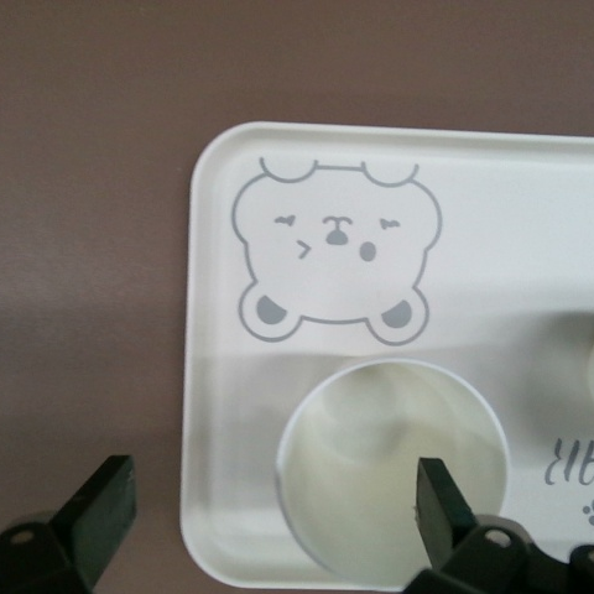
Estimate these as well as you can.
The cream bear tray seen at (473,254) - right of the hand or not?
yep
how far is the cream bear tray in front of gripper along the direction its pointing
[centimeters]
8.2 centimetres
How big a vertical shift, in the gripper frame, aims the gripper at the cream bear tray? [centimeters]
up: 7.9 centimetres
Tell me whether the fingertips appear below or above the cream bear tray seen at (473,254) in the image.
below
